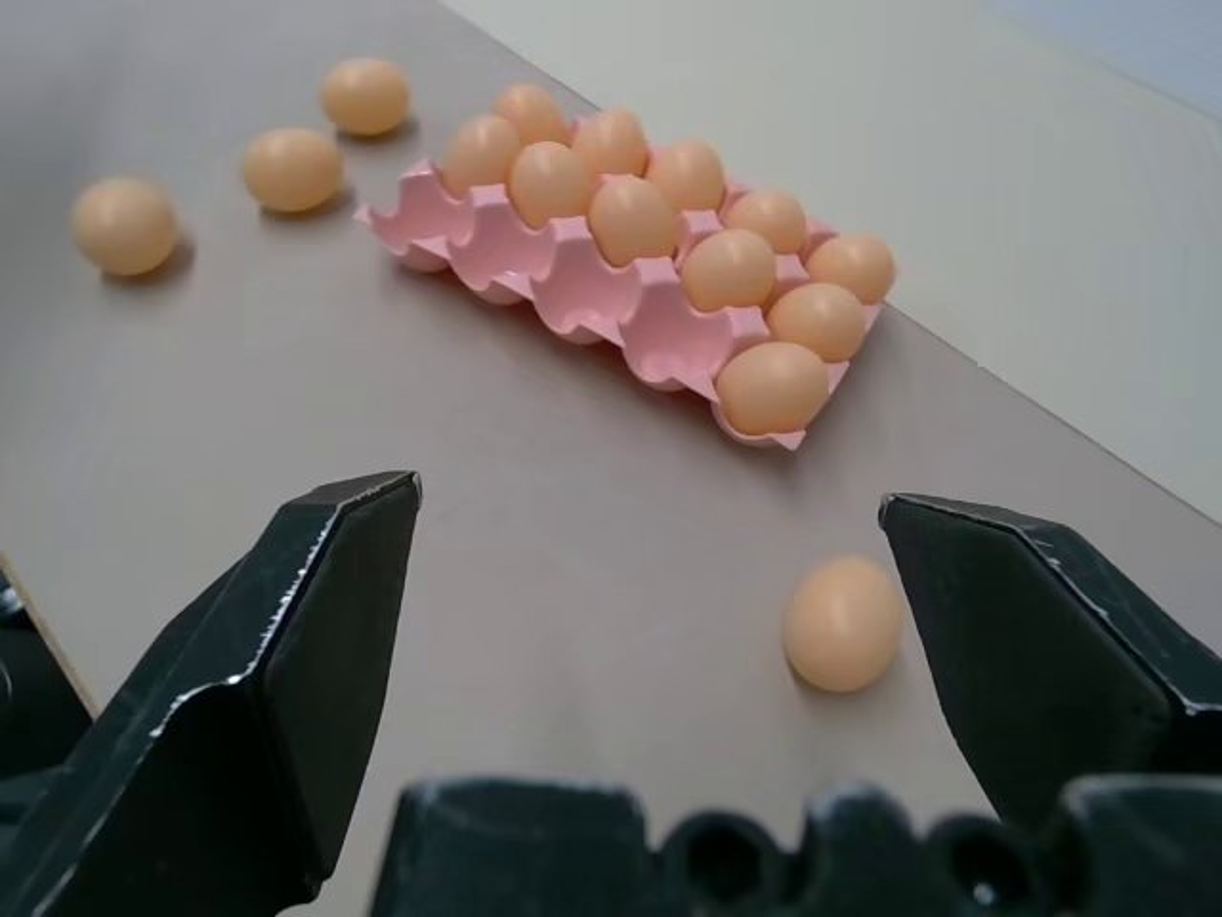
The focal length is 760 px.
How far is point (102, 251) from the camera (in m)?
0.32
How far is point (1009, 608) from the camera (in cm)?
7.5
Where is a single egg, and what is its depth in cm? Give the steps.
Position in the image: (841, 621)
Edge pixels: (843, 554), (843, 692)
Size in pixels = 692 - 554 = 138 px
Actual size ~ 4.6 cm
Distance from the camera = focal length * actual size / size in pixels = 760 * 4.6 / 138 = 25.3 cm
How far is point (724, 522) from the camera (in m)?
0.30
